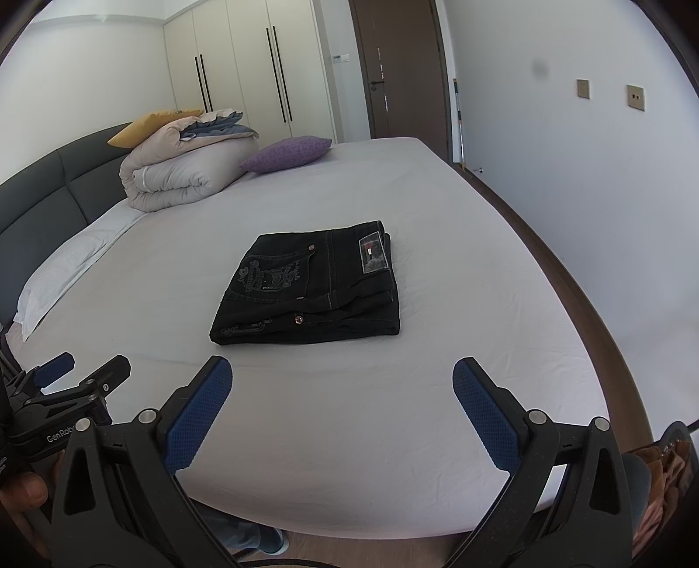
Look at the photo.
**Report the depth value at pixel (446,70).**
Around 79.1 in.

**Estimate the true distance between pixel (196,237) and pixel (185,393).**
About 27.6 in.

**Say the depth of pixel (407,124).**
Looks like 98.3 in.

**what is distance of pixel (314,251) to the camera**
17.9 in or so.

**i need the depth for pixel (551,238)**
46.0 in from the camera.

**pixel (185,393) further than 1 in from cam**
yes

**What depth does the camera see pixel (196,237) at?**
26.0 in, roughly.

